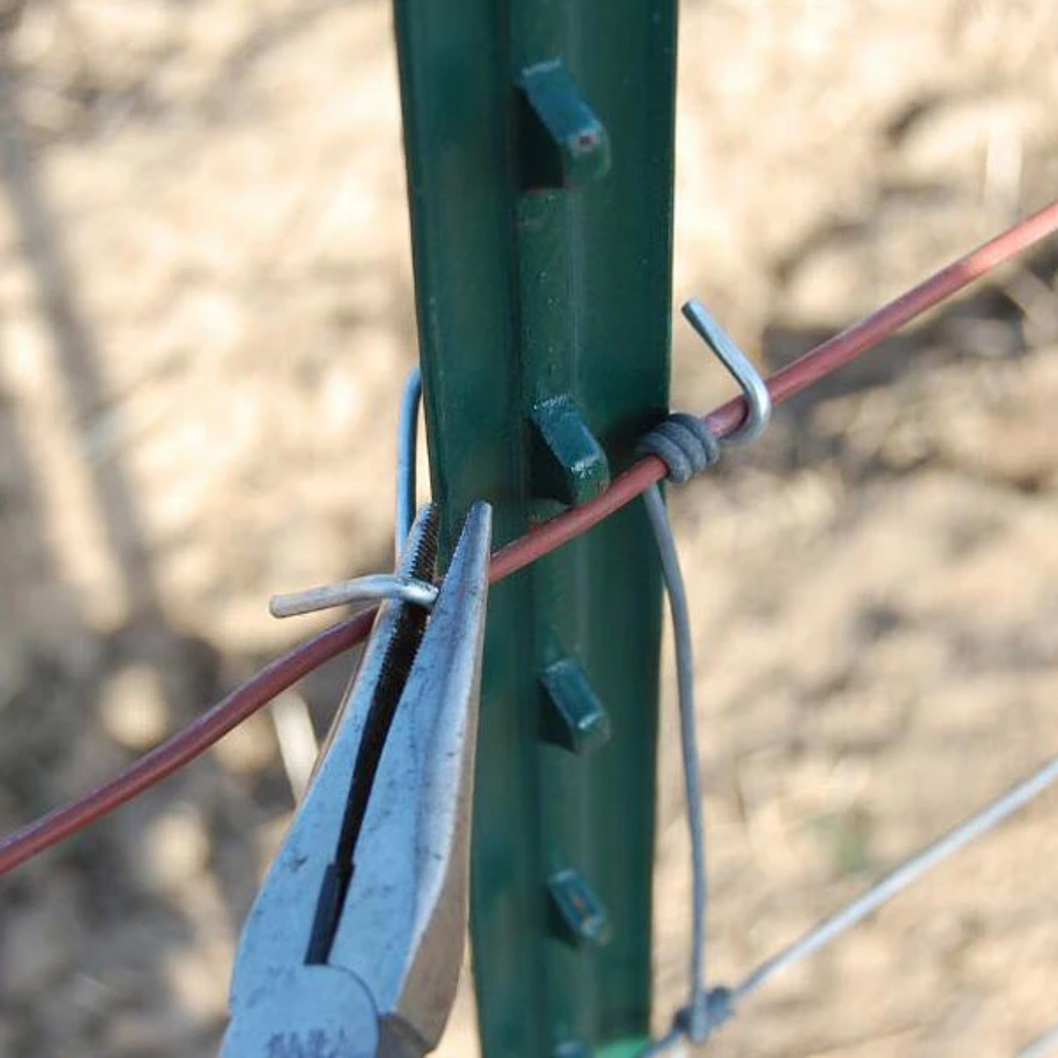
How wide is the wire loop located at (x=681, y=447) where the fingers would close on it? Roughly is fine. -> approximately 11 millimetres
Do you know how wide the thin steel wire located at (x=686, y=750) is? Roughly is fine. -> approximately 3 millimetres
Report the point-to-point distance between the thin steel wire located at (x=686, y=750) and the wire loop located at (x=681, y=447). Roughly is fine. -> approximately 82 millimetres
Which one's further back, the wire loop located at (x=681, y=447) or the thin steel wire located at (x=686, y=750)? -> the thin steel wire
